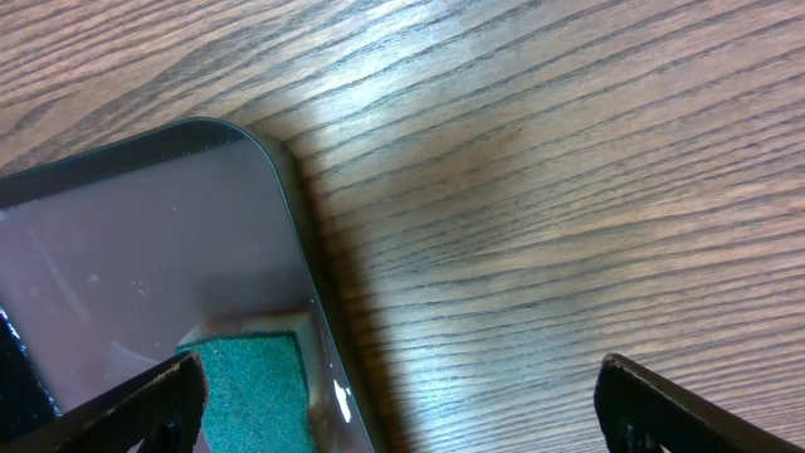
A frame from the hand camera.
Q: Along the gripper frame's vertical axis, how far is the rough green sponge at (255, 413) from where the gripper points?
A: Down 3.1 in
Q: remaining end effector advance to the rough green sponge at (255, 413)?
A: 2.2 in
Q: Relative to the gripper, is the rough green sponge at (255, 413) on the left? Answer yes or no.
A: Yes
